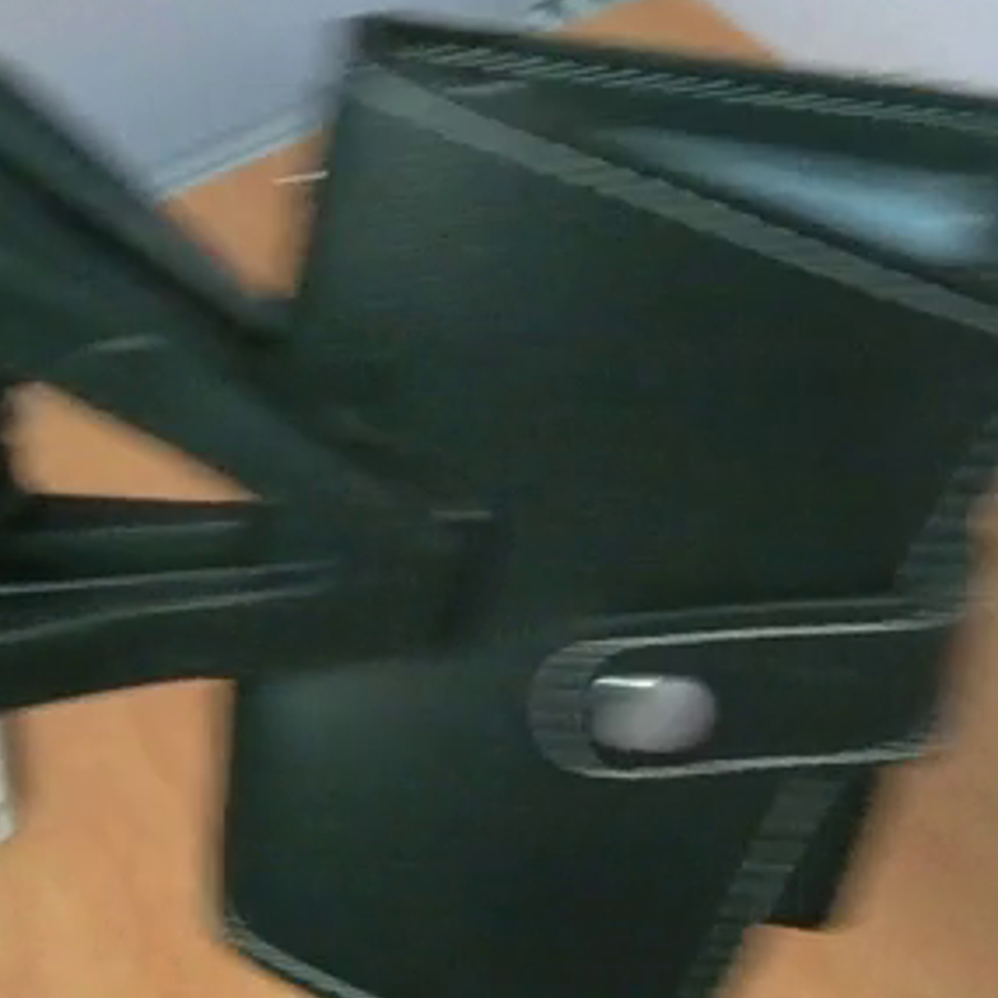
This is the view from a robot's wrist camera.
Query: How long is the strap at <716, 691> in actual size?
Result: Approx. 4.3 centimetres
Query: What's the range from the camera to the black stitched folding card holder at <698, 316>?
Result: Approx. 13.0 centimetres
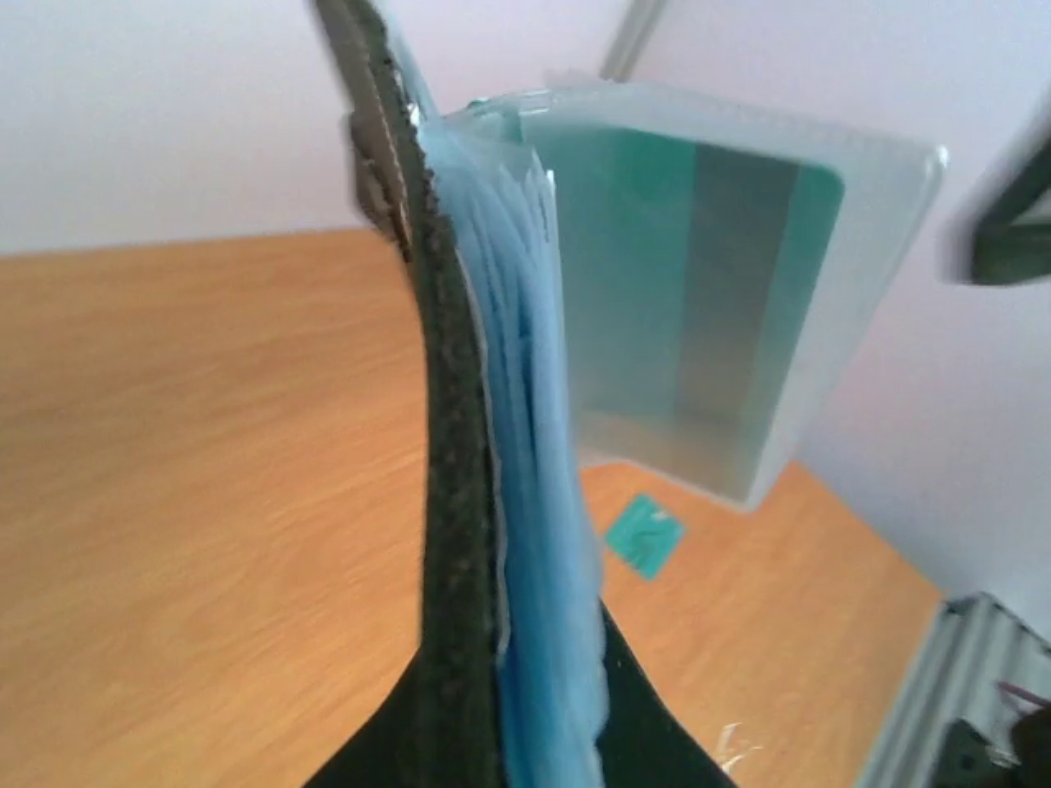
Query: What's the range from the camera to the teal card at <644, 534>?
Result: Approx. 56.7 centimetres
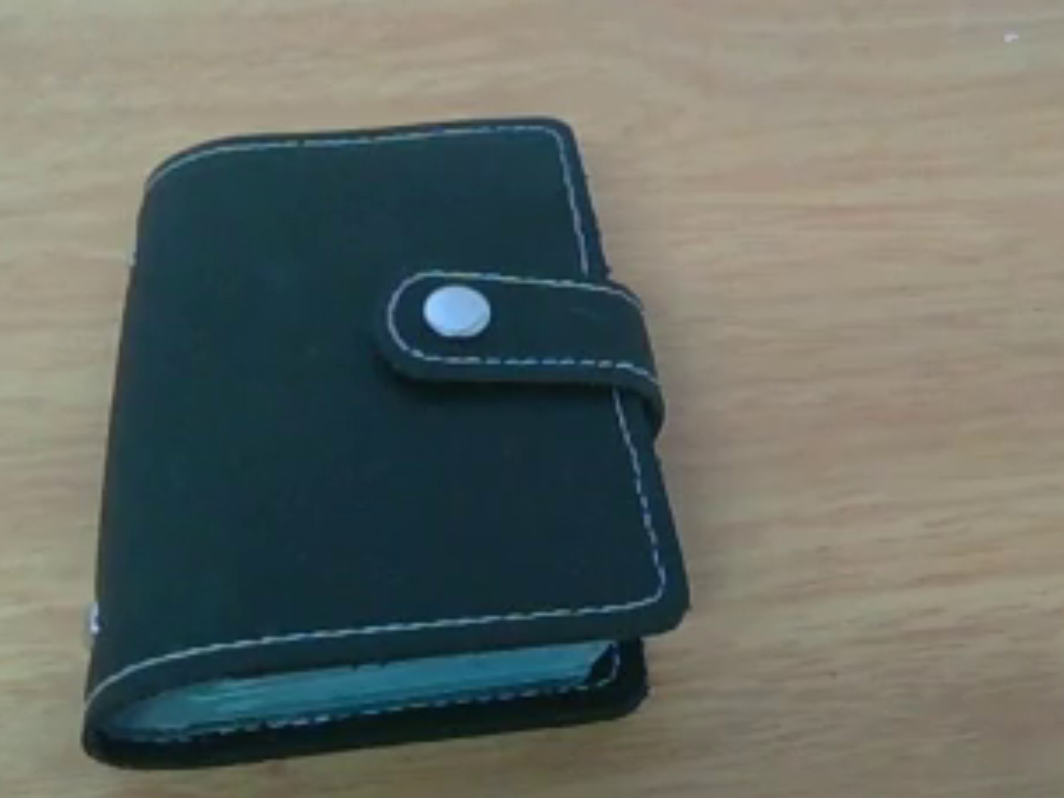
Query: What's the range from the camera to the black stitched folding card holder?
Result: Approx. 18.0 centimetres
